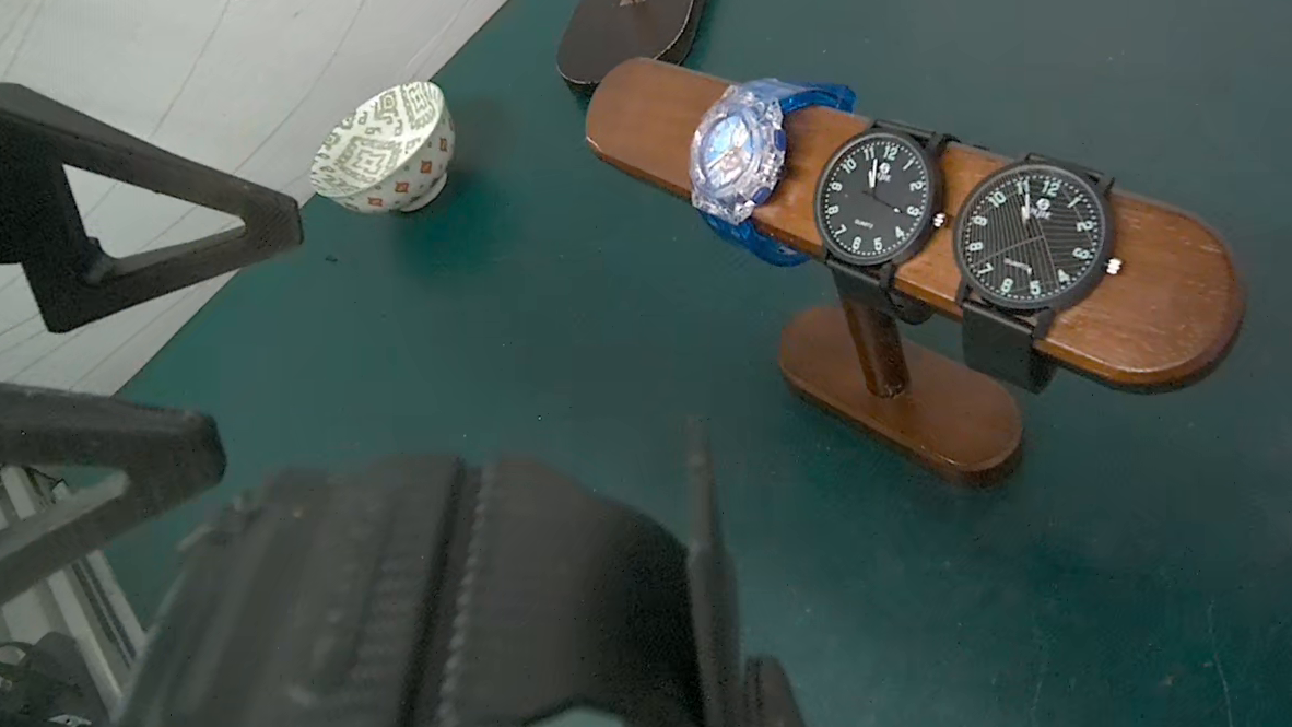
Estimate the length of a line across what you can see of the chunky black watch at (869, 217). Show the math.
Real size ≈ 3.9 cm
Edge pixels: (814, 208), (935, 228)
Size in the image = √((935 − 814)² + (228 − 208)²) = 123 px
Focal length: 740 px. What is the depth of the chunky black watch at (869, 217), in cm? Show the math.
Depth = focal length × real size / size in the image = 740 × 3.9 / 123 = 23.5 cm
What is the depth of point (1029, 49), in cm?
47.8
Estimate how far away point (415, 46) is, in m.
0.749
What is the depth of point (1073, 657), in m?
0.278
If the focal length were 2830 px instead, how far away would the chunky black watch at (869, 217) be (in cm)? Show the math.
Depth = focal length × real size / size in the image = 2830 × 3.9 / 123 = 89.7 cm
